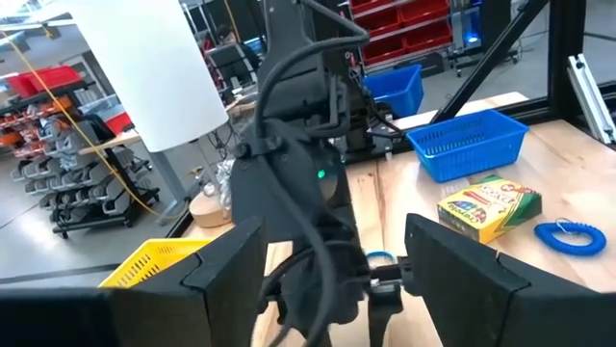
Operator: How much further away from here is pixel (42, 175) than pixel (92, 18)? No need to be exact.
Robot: about 2.1 metres
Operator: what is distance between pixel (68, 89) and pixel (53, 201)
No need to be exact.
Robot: about 1.1 metres
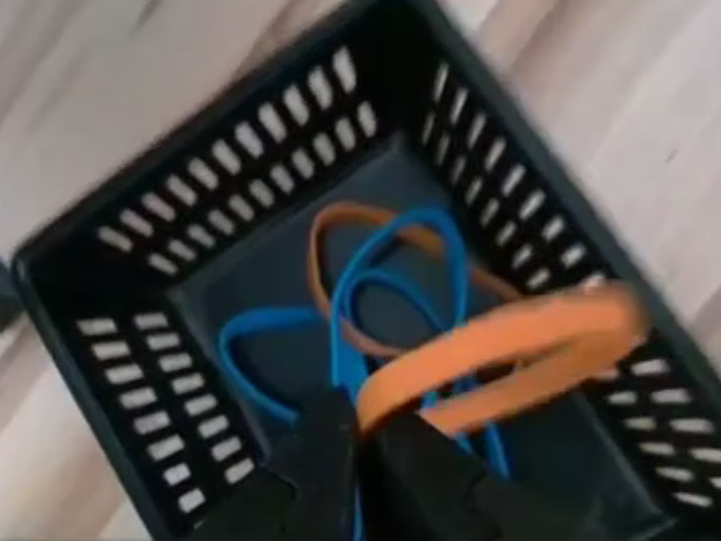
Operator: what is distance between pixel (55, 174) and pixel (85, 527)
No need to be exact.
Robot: about 0.1 metres
